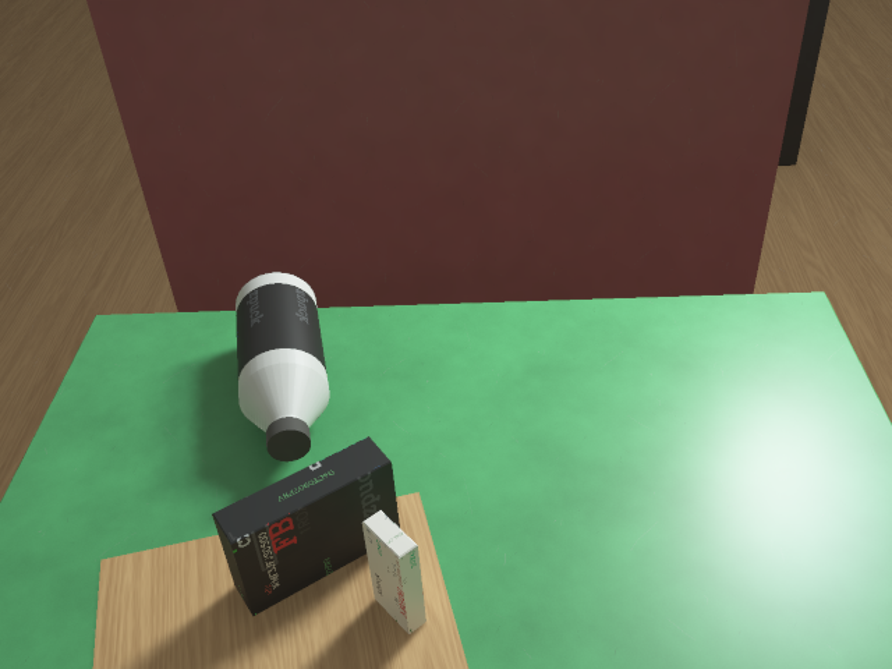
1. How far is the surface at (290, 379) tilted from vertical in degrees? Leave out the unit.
55
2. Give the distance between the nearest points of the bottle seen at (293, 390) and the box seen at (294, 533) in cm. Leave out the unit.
5.4
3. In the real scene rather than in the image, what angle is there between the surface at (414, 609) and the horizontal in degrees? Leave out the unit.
90
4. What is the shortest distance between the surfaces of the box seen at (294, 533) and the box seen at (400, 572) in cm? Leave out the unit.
3.1
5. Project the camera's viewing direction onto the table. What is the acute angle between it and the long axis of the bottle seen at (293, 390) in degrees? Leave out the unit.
9
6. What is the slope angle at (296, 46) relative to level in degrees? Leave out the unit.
90
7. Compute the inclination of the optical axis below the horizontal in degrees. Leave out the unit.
39
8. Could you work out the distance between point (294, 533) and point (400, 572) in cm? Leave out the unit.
7.5
